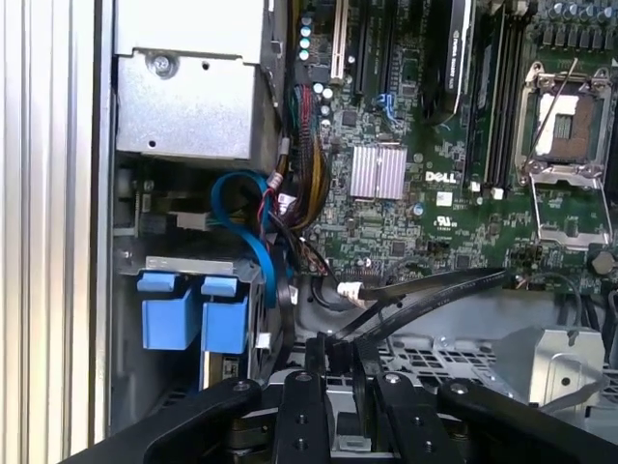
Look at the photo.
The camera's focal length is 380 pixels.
[request] Depth reading at the green motherboard near (386, 214)?
[reply] 32.4 centimeters.
[request] I want to know how far point (567, 194) is from the camera.
[reply] 32.5 centimeters.
[request] What is the depth value of point (475, 411)?
[reply] 9.6 centimeters.
